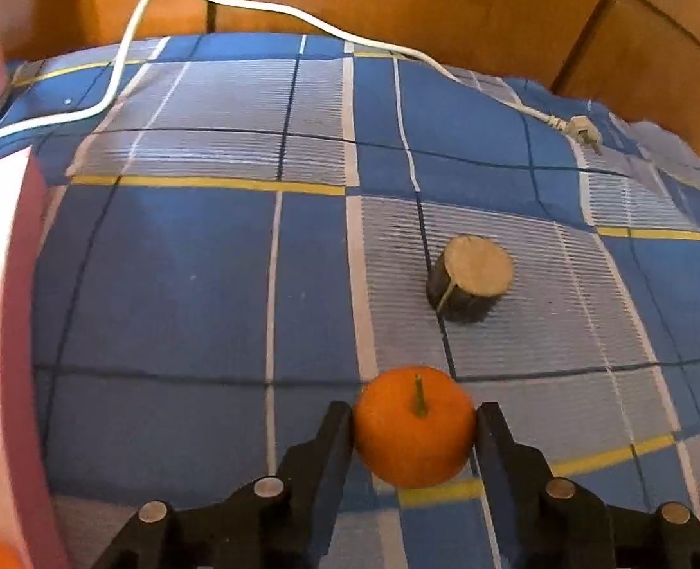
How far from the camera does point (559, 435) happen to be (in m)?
0.146

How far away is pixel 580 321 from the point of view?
0.186 m

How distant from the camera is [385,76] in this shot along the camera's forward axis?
0.268m

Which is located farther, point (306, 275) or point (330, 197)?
point (330, 197)

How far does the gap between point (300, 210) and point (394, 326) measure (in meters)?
0.076

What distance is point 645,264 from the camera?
226mm

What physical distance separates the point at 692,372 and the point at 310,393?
0.237 meters

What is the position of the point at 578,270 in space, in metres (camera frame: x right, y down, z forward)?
(0.136, -0.010, 0.209)

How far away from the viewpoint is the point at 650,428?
152mm

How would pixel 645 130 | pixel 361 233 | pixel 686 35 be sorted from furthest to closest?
1. pixel 645 130
2. pixel 686 35
3. pixel 361 233

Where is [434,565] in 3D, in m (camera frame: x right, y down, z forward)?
(0.026, 0.097, 0.110)

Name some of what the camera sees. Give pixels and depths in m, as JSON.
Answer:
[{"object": "mandarin", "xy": [414, 426], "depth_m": 0.103}, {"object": "blue plaid bedspread", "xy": [191, 278], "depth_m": 0.162}]

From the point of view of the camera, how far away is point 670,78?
327 millimetres

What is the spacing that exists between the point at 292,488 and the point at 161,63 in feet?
1.061

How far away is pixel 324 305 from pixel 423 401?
73 mm

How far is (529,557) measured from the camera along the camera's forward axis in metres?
0.054

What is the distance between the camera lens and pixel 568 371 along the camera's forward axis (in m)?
0.167

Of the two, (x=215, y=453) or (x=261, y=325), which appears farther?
(x=261, y=325)
